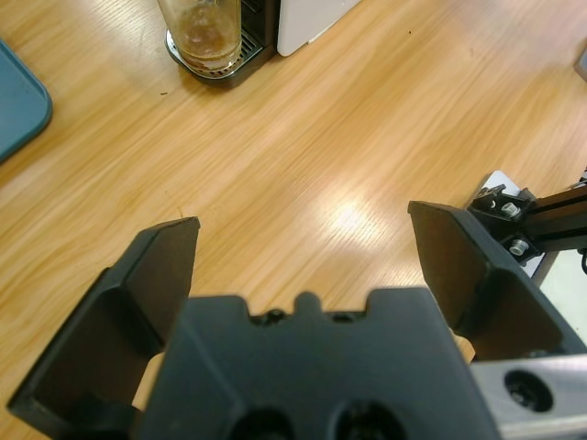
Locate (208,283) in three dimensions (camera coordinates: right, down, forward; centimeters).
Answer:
(-8.9, 4.5, 26.7)

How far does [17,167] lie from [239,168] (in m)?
0.209

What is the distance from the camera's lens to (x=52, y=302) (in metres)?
0.242

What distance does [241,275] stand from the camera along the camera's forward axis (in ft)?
0.896

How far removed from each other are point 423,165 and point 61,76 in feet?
1.327

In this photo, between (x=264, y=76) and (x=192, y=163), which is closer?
(x=192, y=163)

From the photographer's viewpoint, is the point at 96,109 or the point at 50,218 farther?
the point at 96,109

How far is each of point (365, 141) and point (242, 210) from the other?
16.4 cm

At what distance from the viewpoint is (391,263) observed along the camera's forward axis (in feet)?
0.989

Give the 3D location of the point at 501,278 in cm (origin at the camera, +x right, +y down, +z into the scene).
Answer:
(5.3, 1.1, 7.2)

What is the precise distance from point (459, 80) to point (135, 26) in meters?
0.396

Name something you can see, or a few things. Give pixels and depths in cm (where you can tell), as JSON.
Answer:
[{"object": "glass", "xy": [202, 32]}, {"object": "coffee", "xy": [206, 50], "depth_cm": 24.7}]

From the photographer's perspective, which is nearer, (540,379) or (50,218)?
(540,379)

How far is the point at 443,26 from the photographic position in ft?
1.196

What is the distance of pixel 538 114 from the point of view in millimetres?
369

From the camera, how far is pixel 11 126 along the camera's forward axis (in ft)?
0.833

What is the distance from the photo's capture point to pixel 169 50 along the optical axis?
0.893ft

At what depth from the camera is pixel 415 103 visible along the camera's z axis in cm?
33.8
